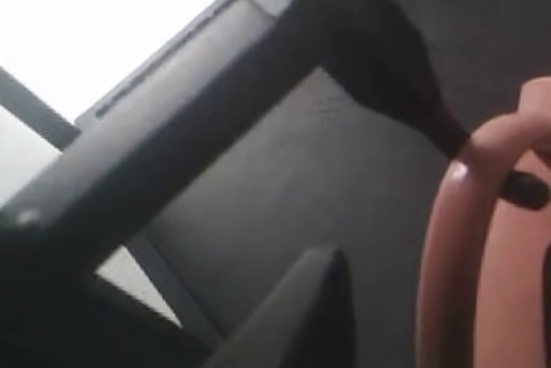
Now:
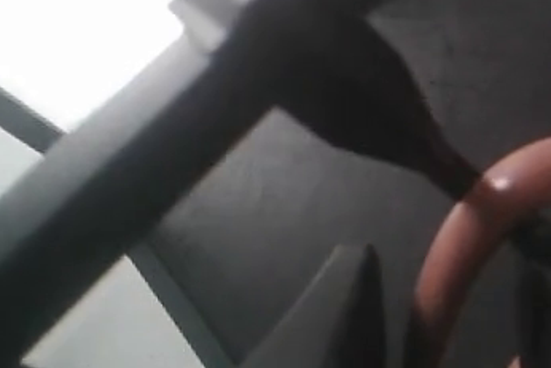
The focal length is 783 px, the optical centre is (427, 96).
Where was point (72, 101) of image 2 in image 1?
[38, 83]
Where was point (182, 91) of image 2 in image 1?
[250, 47]
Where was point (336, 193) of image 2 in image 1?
[316, 174]
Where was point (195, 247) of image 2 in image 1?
[177, 220]
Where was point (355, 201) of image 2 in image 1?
[334, 182]
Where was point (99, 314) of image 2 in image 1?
hidden
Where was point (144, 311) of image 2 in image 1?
hidden
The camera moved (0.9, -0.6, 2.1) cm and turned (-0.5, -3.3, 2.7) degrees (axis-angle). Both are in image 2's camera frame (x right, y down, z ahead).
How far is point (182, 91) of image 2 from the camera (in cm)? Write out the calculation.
In image 1: (250, 47)
Lens distortion: small
With the camera's turn undone = (250, 47) rotated by (0.5, 3.3, -2.7) degrees = (295, 48)
Shift in x = 295 - 182 = 113 px
Pixels from centre = 295 - 427 = -132 px
Depth = (focal length * move right - pixels from centre * move ahead) / shift = (783 * 0.9 - (-132) * 2.1) / 113 = (704.7 - (-277.2)) / 113 = 981.9 / 113 = 8.7 cm
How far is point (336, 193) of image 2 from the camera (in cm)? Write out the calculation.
In image 1: (316, 174)
Lens distortion: small
With the camera's turn undone = (316, 174) rotated by (0.5, 3.3, -2.7) degrees = (365, 171)
Shift in x = 365 - 336 = 29 px
Pixels from centre = 365 - 427 = -62 px
Depth = (focal length * move right - pixels from centre * move ahead) / shift = (783 * 0.9 - (-62) * 2.1) / 29 = (704.7 - (-130.2)) / 29 = 834.9 / 29 = 28.8 cm
